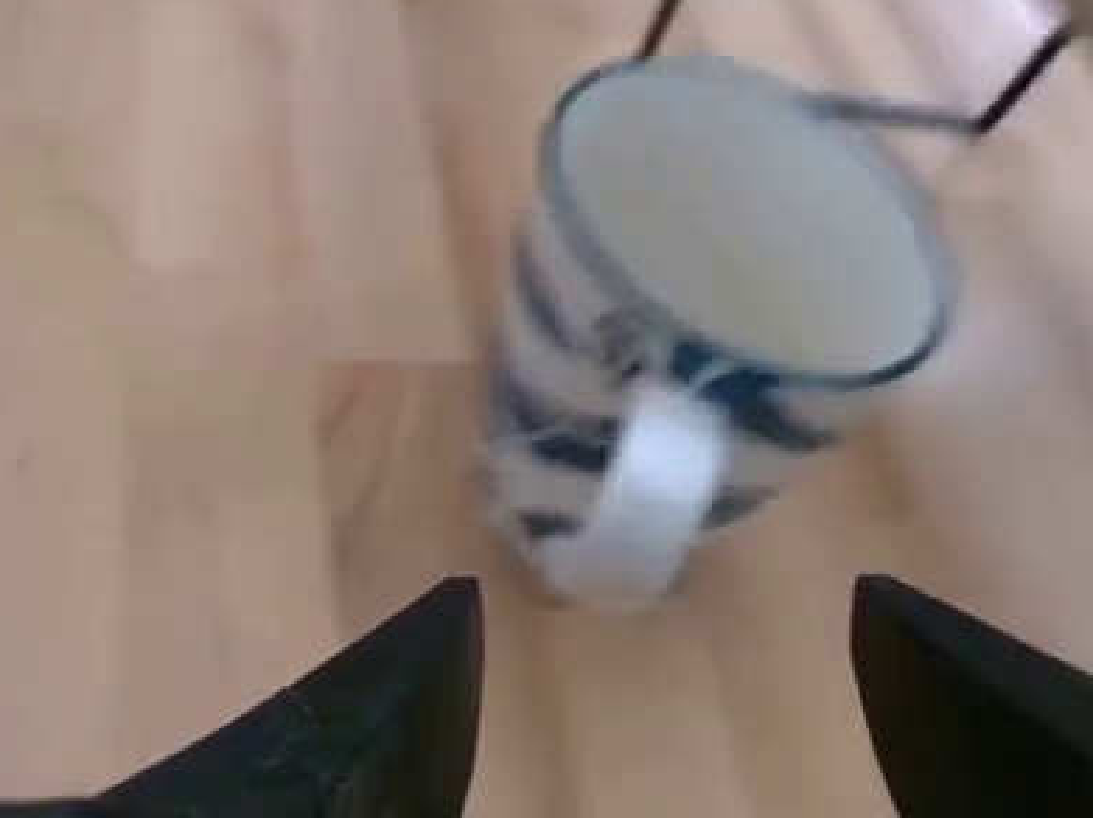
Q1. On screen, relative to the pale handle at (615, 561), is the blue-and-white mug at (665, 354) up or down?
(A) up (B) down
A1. (A) up

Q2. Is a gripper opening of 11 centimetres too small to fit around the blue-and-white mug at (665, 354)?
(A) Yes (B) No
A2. (B) No

